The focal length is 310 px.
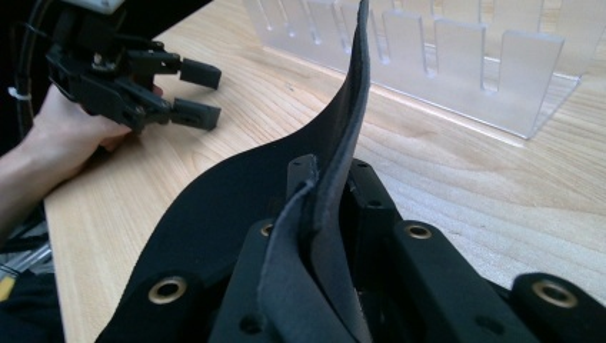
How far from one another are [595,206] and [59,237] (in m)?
0.380

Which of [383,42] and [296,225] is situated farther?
[383,42]

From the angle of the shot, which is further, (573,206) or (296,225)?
(573,206)

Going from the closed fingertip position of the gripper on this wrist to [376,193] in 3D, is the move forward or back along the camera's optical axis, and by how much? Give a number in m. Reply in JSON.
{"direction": "back", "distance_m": 0.029}

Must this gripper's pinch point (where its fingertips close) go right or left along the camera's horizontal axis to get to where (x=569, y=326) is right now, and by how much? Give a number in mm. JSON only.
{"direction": "right", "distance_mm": 33}

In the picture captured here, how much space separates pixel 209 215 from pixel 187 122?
0.108 metres

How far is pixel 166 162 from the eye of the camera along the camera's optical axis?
0.946 feet

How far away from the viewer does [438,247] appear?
68mm

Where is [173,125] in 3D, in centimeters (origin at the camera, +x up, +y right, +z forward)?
(4.8, -13.4, 32.2)

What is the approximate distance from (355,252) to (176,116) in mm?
229

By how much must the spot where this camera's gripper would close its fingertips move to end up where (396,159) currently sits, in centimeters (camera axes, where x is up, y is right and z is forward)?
(1.5, 5.5, 9.8)

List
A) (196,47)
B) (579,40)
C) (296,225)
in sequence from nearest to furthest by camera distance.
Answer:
(296,225)
(579,40)
(196,47)

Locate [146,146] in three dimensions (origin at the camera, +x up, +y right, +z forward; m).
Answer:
(0.025, -0.158, 0.314)

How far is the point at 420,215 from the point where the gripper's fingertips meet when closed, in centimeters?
9.4

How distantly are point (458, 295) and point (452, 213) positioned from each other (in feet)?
0.443

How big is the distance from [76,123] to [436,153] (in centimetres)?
30.4

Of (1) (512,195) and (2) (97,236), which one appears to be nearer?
(1) (512,195)

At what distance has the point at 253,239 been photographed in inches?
3.06

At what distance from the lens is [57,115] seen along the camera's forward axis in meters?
0.279

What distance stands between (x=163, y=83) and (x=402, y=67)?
11.70 inches

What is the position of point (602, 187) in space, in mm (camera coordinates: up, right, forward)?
(-9, 155, 160)

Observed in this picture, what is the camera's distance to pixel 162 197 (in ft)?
0.856

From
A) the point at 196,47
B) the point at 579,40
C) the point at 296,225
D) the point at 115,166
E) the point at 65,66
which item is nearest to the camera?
the point at 296,225

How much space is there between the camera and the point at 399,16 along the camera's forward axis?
0.637ft

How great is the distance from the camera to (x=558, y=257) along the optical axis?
0.484ft

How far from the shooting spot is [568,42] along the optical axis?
19.5 centimetres

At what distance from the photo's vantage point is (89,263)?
0.240 metres
